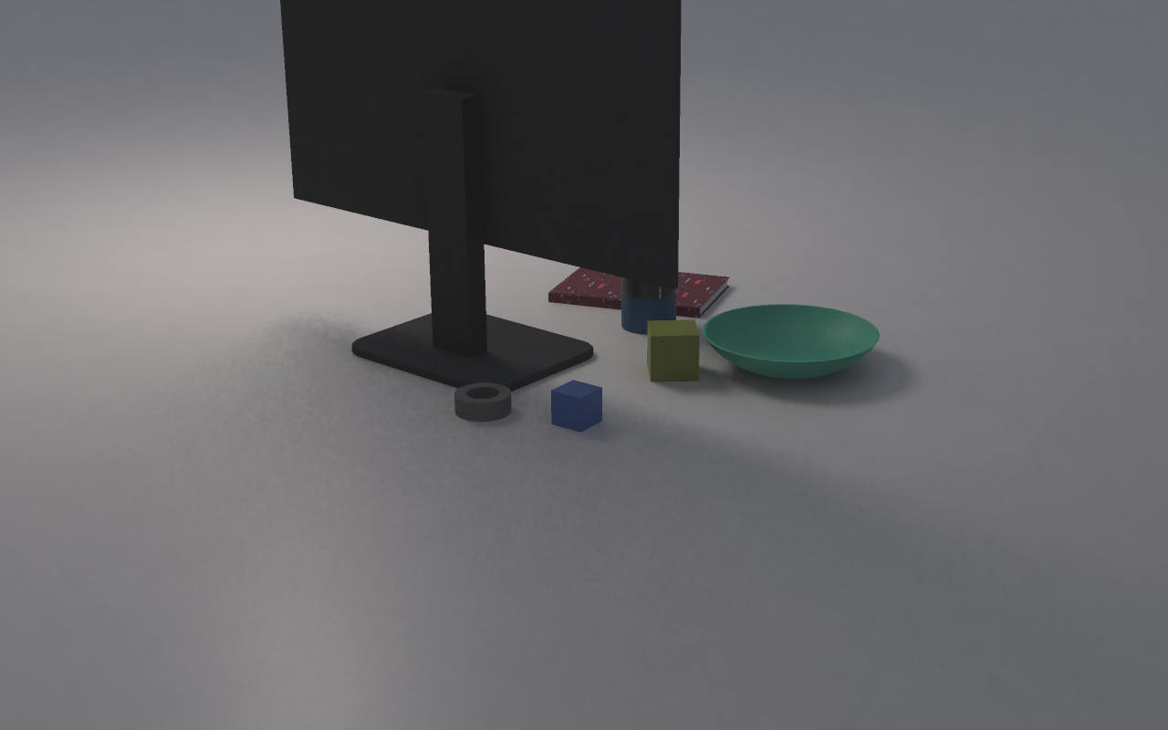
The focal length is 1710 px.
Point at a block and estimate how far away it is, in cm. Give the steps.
Position in the image: (577, 405)
Edge pixels: (576, 380), (576, 431)
Span in the image = 431 - 380 = 51 px
Real span ≈ 4.9 cm
Distance from the camera = focal length · real span / span in the image = 1710 · 4.9 / 51 = 164.3 cm
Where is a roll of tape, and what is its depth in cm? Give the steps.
Position in the image: (483, 401)
Edge pixels: (454, 402), (510, 402)
Span in the image = 510 - 454 = 56 px
Real span ≈ 5.3 cm
Distance from the camera = focal length · real span / span in the image = 1710 · 5.3 / 56 = 161.8 cm
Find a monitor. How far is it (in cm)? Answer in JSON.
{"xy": [492, 153], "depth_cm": 170.3}
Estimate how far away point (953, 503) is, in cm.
144.8
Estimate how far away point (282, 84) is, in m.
3.21
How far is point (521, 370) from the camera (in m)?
1.73
